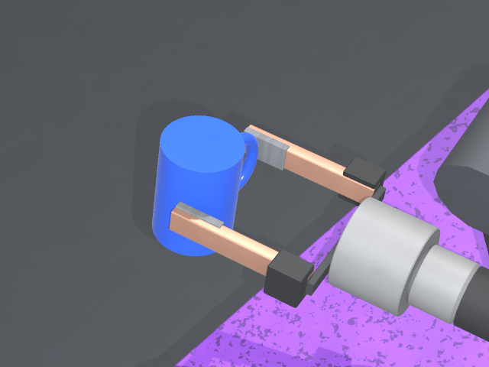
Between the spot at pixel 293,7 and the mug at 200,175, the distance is 1356 mm.
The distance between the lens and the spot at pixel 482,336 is 1090 mm.
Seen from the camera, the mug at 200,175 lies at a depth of 1105 mm.
